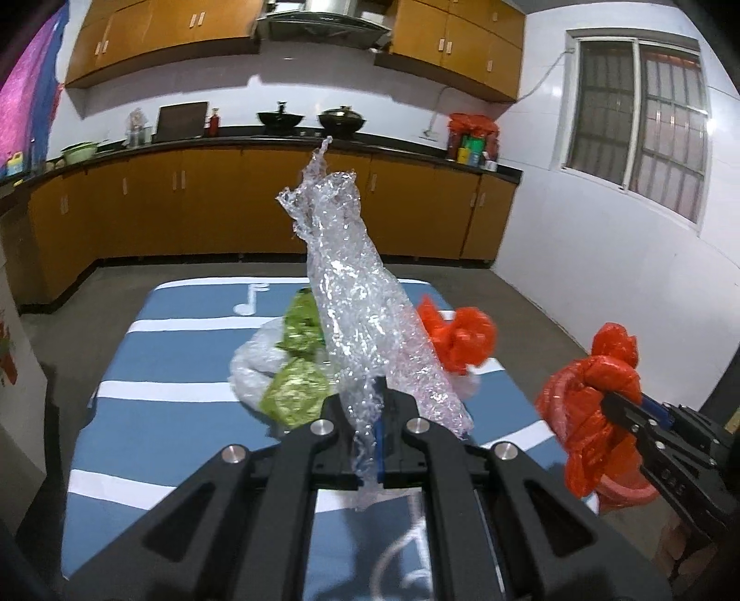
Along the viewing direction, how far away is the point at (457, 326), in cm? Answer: Roughly 23.5 centimetres.
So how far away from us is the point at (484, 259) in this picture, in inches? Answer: 84.4 inches, roughly.
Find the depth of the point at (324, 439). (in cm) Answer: The point at (324, 439) sits about 7.3 centimetres away.
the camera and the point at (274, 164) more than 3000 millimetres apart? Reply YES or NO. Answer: NO.
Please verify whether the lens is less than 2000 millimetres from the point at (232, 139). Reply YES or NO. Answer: YES.
